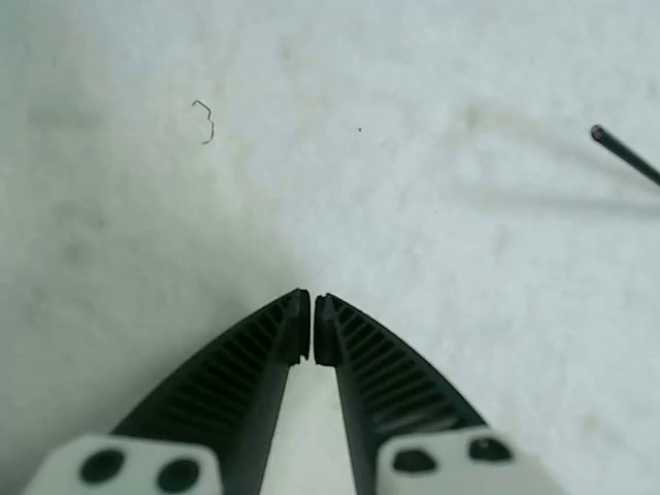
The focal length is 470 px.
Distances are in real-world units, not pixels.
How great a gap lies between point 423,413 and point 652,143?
0.134m

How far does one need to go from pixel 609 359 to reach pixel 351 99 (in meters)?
0.116

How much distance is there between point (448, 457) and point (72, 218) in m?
0.118

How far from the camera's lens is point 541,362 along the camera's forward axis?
0.147 meters

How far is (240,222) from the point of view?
0.140m

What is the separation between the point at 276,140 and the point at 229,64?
28 millimetres

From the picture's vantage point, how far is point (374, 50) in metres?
0.151

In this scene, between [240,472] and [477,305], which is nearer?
[240,472]

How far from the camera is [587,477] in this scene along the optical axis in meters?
0.146

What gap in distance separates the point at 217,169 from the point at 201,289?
0.036 m

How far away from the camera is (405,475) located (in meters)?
0.072

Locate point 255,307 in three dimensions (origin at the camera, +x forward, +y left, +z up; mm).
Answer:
(139, 20, -20)

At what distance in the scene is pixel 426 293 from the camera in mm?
144

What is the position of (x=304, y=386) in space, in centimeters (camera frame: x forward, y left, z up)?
(13.9, 0.6, -4.3)

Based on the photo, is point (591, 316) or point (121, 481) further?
point (591, 316)

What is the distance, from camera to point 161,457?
0.237ft

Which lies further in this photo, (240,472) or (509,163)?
(509,163)

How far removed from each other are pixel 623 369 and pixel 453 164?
0.085 meters

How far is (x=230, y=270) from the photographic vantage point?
13.8 cm

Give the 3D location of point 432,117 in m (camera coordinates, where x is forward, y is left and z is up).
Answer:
(0.151, -0.035, 0.040)

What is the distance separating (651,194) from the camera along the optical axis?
156 millimetres
